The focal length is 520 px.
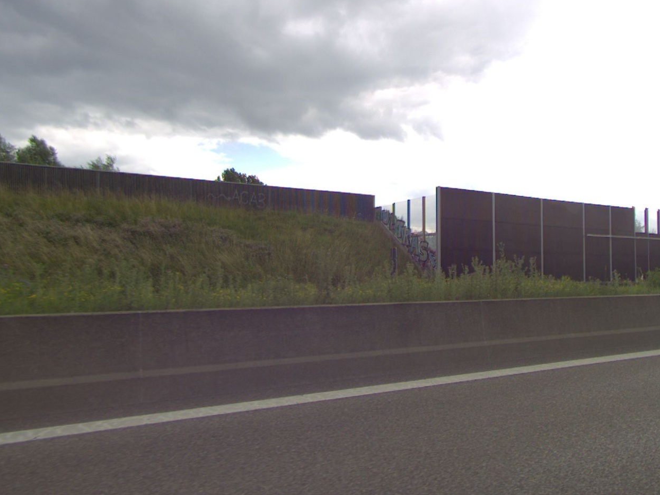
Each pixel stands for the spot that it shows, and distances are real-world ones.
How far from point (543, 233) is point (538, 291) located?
32.7 meters

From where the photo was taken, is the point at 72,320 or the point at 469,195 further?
the point at 469,195

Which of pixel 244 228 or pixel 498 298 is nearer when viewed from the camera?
pixel 498 298

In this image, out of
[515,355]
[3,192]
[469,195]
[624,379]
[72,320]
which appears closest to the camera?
[72,320]

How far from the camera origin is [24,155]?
40.0 m

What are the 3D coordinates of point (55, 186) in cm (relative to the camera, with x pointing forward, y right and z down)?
(3380, -1731, -371)

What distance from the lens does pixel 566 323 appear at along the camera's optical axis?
8.91 metres

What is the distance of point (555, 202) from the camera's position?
4002cm

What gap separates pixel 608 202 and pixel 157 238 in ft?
118

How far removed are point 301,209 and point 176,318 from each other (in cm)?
3584

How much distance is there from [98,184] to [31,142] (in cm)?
1222

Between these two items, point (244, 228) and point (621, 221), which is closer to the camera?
point (244, 228)

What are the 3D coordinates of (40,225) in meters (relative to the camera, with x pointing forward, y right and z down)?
(29.03, -15.70, -1.15)

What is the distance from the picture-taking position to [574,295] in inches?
360

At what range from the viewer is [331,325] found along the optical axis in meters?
6.71

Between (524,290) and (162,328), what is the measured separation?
20.4 ft

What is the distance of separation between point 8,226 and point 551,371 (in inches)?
1165

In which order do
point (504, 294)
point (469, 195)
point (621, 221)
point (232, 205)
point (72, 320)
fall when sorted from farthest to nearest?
1. point (621, 221)
2. point (232, 205)
3. point (469, 195)
4. point (504, 294)
5. point (72, 320)

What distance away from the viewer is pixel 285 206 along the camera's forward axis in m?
40.5

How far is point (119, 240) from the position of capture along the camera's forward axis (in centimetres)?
2997

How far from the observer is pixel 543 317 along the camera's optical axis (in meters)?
8.67

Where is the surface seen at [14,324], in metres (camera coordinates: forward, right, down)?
(5.12, -3.02, 0.71)

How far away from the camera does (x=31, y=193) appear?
3116 cm
